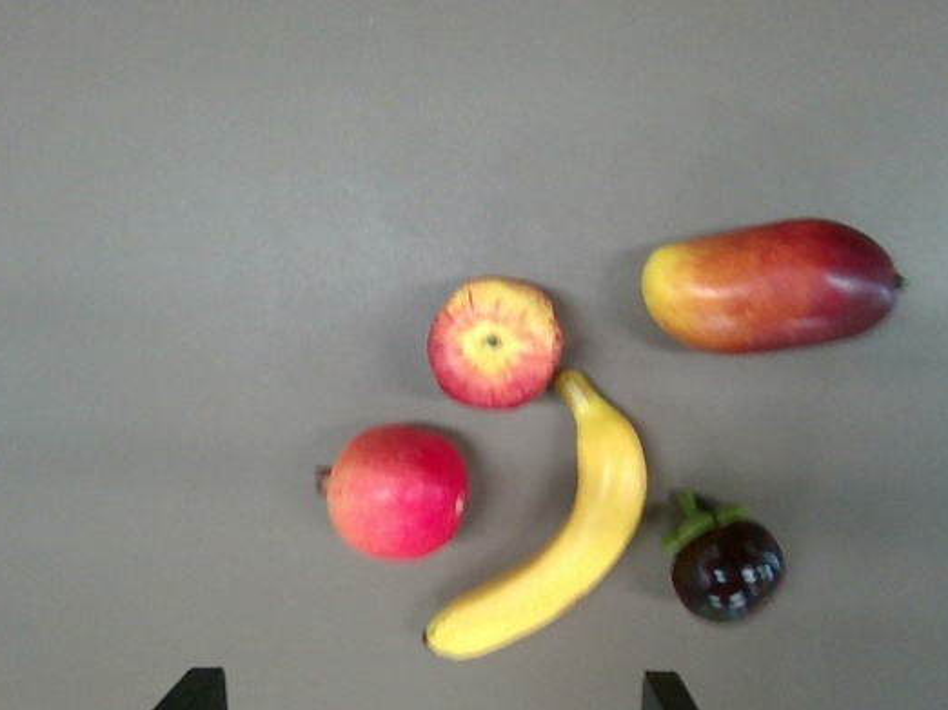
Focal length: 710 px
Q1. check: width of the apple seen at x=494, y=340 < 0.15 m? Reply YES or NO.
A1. YES

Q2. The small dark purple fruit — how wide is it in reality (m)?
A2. 0.062 m

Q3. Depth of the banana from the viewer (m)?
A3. 0.406 m

